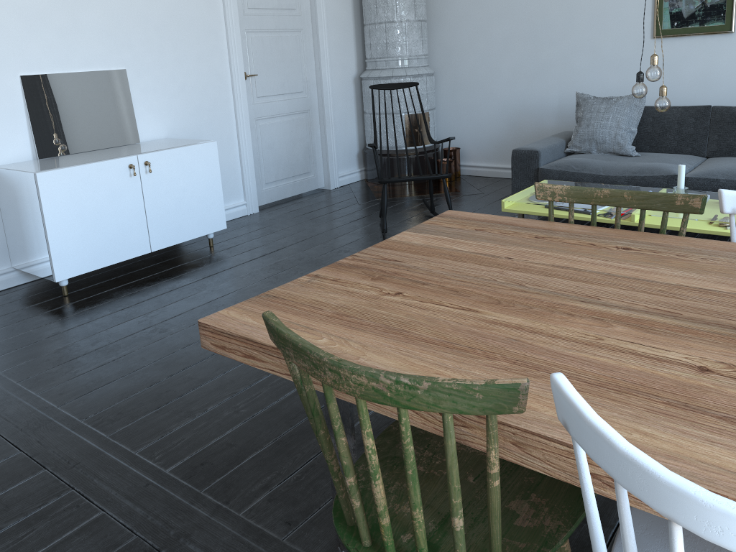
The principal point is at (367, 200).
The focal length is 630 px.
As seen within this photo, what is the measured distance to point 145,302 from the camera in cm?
343

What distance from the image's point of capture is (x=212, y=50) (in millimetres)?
4843

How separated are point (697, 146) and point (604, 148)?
0.64m

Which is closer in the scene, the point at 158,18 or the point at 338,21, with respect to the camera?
the point at 158,18

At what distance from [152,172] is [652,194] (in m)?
3.02

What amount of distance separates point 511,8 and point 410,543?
530 cm

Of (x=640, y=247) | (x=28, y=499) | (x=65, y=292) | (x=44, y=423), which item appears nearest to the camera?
(x=640, y=247)

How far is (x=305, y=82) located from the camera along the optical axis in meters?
5.75

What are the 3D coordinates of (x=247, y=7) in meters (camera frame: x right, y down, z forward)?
(-0.98, -1.57, 5.15)

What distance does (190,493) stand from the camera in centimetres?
187

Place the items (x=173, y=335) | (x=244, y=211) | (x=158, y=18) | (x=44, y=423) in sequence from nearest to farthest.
(x=44, y=423) → (x=173, y=335) → (x=158, y=18) → (x=244, y=211)

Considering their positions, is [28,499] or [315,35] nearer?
[28,499]

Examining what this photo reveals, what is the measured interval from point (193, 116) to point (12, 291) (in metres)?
1.74

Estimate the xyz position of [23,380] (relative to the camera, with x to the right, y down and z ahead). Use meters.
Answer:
(-1.44, 0.75, 2.64)

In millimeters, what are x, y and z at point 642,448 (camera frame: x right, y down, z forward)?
(352, 318, 811)

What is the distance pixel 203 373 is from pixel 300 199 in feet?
10.4

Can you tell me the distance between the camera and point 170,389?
249 centimetres

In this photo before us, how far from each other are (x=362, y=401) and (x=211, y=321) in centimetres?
51

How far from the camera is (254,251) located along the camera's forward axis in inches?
166

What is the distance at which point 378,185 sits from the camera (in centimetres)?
610

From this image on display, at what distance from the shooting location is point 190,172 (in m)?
4.11

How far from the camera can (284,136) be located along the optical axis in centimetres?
560

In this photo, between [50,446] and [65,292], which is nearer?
[50,446]
